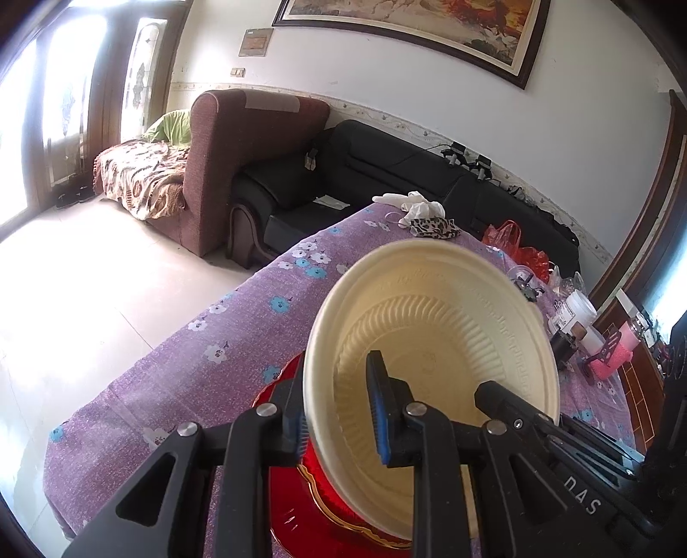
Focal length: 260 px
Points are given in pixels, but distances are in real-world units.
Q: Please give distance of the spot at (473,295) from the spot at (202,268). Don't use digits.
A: one hundred forty-five centimetres
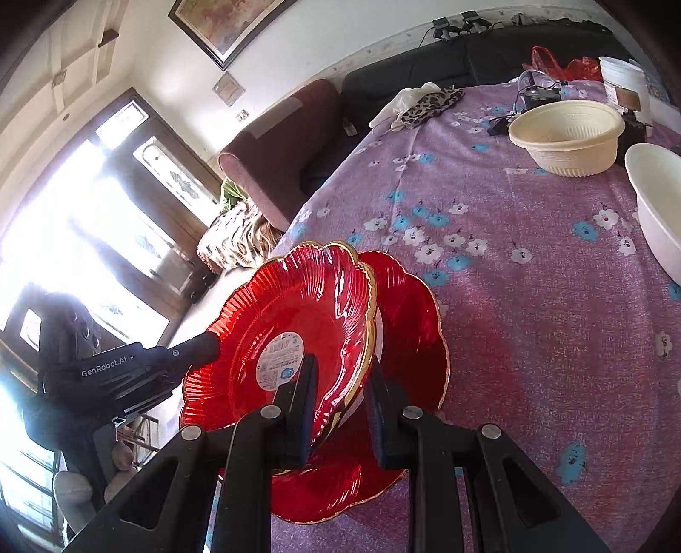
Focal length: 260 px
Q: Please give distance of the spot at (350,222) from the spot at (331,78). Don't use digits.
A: one hundred seventy-seven centimetres
